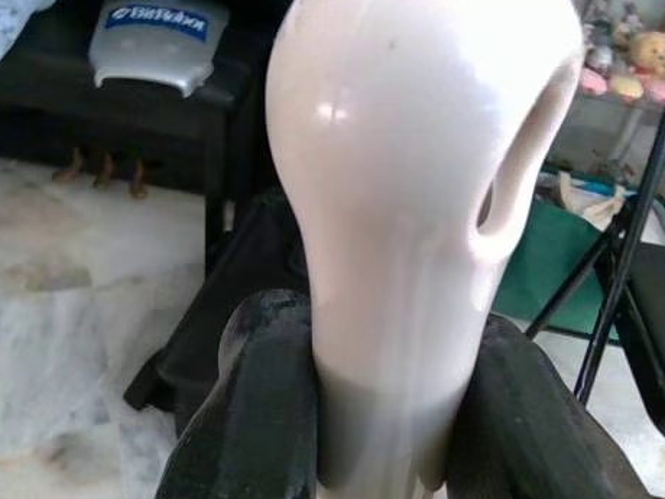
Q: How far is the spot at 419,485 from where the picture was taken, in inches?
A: 3.3
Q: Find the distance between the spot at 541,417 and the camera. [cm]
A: 6.3
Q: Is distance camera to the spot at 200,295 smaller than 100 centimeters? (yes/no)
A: Yes
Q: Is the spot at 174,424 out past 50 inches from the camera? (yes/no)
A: No
